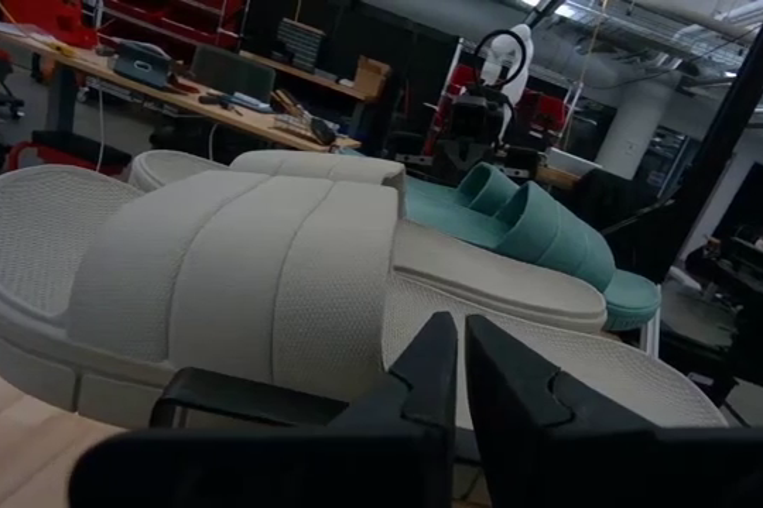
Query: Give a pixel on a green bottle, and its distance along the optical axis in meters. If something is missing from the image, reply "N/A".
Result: N/A
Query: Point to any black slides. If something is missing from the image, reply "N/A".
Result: N/A
Query: Where in the image can you see any grey slides? If something is missing from the image, reply "N/A".
Result: column 246, row 268
